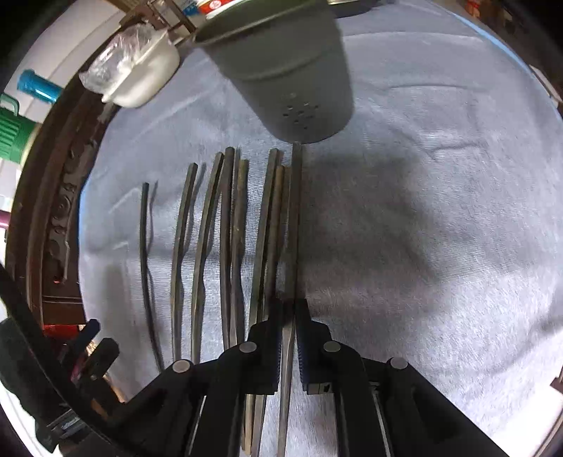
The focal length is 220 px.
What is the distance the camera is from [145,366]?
17.7cm

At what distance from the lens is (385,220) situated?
0.386 ft

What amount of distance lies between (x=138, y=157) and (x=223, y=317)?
0.256 m

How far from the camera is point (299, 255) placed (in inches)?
5.23

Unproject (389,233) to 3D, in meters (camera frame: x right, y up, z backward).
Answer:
(0.061, 0.008, -0.116)

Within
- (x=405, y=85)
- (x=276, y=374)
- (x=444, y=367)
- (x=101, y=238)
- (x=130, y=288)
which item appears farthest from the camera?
(x=101, y=238)

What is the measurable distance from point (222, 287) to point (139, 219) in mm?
148

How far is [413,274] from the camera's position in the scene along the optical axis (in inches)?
4.22

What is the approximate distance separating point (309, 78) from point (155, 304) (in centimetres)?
21.6

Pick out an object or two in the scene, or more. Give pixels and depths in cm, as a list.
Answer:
- grey holder (289,77): 8.3 cm
- single chopstick (295,218): 13.5 cm

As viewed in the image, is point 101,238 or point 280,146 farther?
point 101,238

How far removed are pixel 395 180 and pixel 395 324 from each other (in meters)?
0.087

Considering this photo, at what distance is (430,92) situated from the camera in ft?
0.367

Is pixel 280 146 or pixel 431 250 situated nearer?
pixel 431 250

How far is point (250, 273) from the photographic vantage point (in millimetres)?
141

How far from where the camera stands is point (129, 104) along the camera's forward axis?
26.2cm

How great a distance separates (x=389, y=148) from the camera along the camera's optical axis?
4.77 inches

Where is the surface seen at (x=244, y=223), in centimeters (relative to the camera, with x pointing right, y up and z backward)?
(-2.8, 1.7, -14.5)
